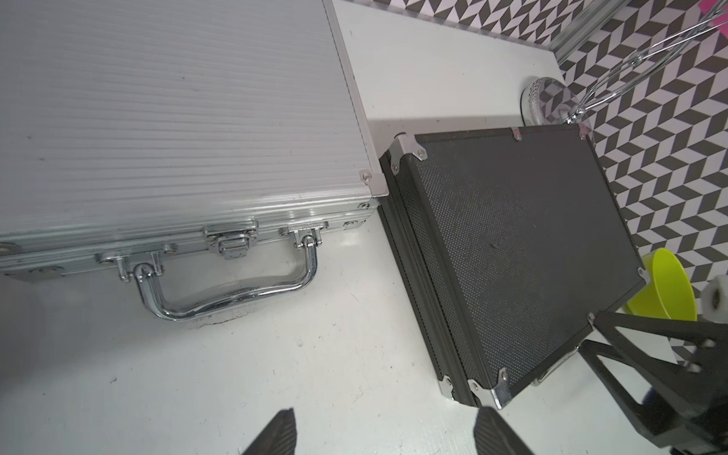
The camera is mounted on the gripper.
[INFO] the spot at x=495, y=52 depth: 482 millimeters.
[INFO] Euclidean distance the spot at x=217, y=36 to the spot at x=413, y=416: 287 millimeters.
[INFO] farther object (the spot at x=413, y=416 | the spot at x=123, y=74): The spot at x=413, y=416.
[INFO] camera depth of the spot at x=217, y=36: 170 millimeters.
